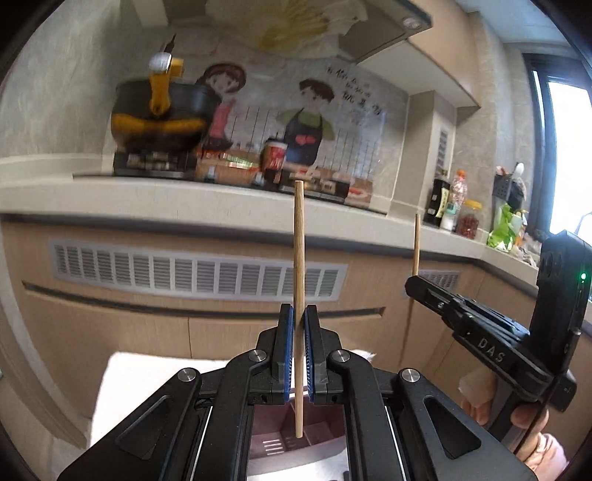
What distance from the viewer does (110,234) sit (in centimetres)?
27.2

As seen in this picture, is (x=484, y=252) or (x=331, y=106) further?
(x=331, y=106)

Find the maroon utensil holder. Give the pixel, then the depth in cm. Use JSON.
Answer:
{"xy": [277, 441], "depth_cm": 26.2}

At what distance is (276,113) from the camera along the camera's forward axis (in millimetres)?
795

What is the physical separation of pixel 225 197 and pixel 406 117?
3.790 ft

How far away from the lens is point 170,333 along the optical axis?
1.192 ft

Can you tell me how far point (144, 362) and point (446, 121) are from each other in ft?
4.794

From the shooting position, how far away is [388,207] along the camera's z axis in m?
1.109

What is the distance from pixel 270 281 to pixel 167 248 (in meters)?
0.184

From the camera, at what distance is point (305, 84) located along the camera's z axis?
0.779m

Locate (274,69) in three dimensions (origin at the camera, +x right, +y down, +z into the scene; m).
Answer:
(-0.093, -0.745, 0.719)

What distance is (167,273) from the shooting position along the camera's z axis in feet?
1.072

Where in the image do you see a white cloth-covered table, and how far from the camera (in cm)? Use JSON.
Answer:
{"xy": [122, 377], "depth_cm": 27.1}

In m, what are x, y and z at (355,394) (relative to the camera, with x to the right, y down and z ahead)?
(0.017, 0.043, 0.057)

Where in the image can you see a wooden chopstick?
[298, 259]

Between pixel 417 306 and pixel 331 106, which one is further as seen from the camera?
pixel 331 106

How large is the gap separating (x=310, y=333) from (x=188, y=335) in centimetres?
37.6

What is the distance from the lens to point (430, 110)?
0.814 meters

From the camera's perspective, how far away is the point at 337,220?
0.366 metres

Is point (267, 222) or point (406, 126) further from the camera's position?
point (406, 126)
